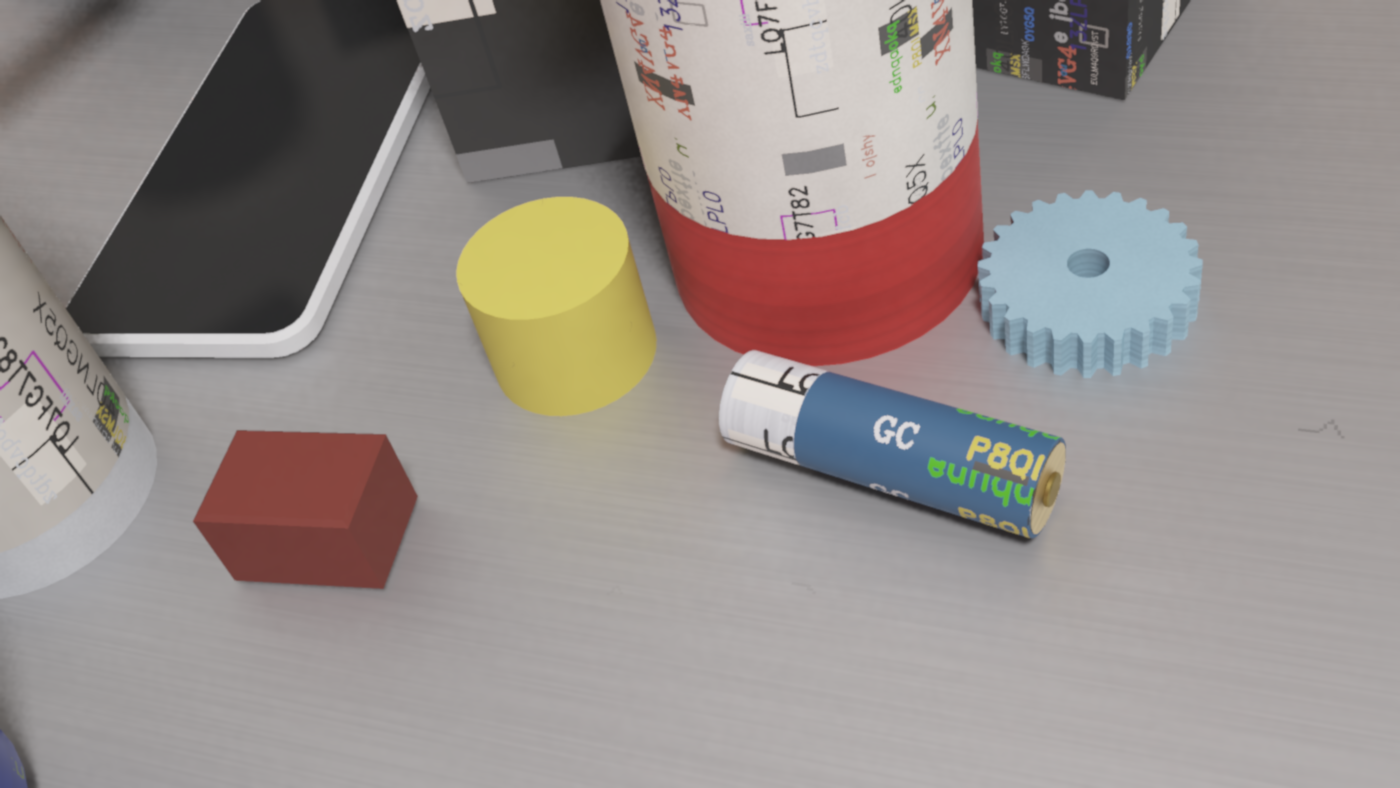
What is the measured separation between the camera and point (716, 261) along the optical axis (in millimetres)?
333

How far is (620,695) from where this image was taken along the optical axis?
0.30 m

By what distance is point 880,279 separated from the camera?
0.33 m

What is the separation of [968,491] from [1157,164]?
4.78 inches

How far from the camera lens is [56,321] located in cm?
32.8

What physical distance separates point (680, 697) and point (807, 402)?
0.215 feet

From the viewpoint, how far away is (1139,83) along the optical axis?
1.291 feet

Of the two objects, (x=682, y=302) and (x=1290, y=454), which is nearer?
(x=1290, y=454)

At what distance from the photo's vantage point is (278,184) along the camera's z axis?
16.43 inches

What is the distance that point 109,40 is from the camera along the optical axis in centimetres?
50.1

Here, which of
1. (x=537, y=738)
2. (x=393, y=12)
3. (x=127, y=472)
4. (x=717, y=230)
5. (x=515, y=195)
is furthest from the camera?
(x=393, y=12)

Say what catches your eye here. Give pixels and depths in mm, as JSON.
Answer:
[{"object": "gear", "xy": [1090, 283], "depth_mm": 334}, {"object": "block", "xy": [308, 508], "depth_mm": 314}]

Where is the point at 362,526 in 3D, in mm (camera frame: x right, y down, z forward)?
(-70, 28, 316)

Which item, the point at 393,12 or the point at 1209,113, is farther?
the point at 393,12

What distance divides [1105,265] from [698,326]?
0.10 metres

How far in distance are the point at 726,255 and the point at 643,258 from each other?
0.06 meters

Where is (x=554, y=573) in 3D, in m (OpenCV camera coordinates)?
(-0.031, 0.038, 0.322)

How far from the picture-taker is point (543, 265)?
0.34 meters
